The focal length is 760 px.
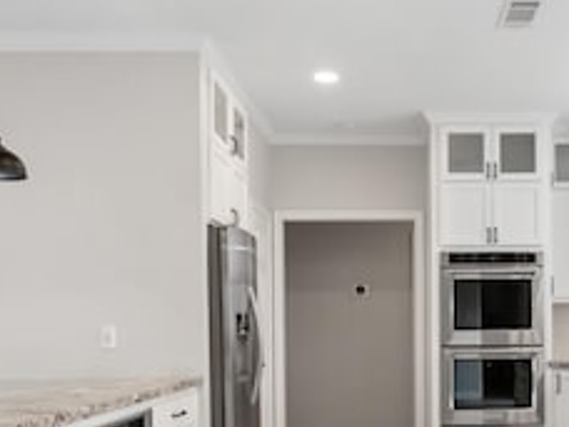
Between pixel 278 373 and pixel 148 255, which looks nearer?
pixel 148 255

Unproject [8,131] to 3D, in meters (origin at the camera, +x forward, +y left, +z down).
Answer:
(4.39, 1.39, -0.39)

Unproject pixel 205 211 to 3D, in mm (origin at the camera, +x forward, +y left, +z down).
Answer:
(4225, 393, 6)

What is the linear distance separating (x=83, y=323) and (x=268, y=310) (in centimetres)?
200

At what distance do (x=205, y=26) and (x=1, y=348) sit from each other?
1969 millimetres

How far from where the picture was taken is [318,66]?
15.1ft

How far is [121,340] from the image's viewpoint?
4163mm

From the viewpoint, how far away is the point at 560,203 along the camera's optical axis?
5.49 meters

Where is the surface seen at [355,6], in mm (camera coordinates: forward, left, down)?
(3754, -356, -944)

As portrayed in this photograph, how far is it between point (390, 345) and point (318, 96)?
293 cm

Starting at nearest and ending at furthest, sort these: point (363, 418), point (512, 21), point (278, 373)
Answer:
point (512, 21) < point (278, 373) < point (363, 418)

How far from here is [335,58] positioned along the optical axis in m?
4.47

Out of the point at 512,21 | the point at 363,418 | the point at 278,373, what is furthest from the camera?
the point at 363,418

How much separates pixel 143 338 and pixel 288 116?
2.17 metres

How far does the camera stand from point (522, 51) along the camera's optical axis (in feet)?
13.8

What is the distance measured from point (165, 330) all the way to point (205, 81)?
1.35 m

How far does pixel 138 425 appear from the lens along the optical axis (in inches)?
120

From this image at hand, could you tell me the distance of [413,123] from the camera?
5.74 meters

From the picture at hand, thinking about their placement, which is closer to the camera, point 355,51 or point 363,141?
point 355,51

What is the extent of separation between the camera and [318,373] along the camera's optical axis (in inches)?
284

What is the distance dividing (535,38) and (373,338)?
3.82 m

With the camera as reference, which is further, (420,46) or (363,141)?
(363,141)

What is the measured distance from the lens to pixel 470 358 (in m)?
5.13
